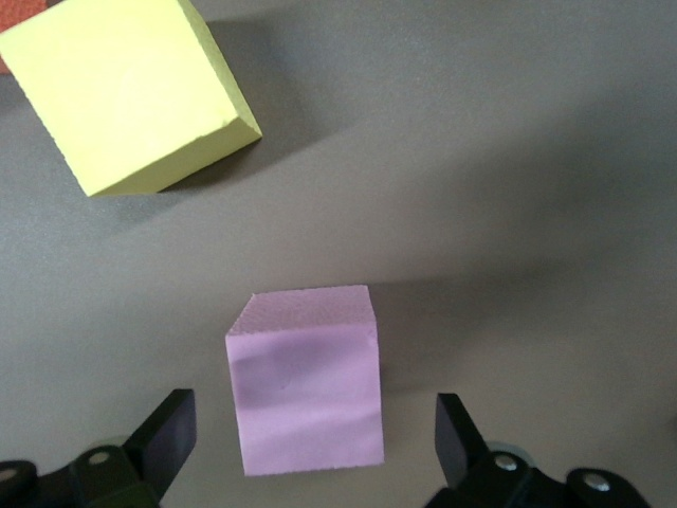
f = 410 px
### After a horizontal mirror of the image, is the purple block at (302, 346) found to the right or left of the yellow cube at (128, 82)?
left

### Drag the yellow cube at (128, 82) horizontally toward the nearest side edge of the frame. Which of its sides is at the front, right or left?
left

